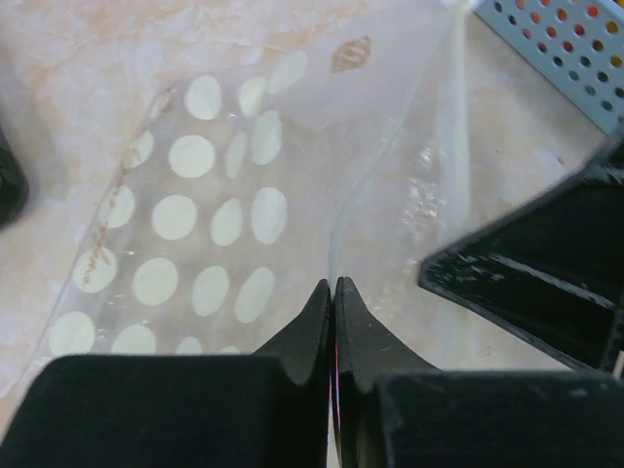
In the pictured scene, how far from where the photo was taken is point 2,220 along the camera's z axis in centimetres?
30.0

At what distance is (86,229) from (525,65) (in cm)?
34.4

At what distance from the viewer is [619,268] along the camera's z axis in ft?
0.412

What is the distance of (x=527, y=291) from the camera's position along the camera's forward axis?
0.482 feet

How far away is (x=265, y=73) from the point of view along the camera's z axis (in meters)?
0.324

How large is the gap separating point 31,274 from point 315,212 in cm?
20.3

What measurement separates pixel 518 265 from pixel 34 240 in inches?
12.46

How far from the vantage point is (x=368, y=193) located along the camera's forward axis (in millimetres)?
293

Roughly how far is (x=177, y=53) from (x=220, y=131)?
82 millimetres

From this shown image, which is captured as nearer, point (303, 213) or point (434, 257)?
point (434, 257)

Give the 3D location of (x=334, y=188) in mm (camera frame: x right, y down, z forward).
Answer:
(16, -32, 295)

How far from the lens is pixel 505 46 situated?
1.025 feet

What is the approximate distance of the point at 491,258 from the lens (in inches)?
6.13

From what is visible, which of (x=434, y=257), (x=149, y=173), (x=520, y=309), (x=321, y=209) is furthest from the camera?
(x=149, y=173)

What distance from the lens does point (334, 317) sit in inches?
4.37

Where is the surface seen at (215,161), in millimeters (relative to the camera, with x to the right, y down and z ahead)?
(-69, -53, 310)

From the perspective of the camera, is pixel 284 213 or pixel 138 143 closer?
pixel 284 213

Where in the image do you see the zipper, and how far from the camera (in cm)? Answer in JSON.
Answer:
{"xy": [457, 147], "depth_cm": 29.5}
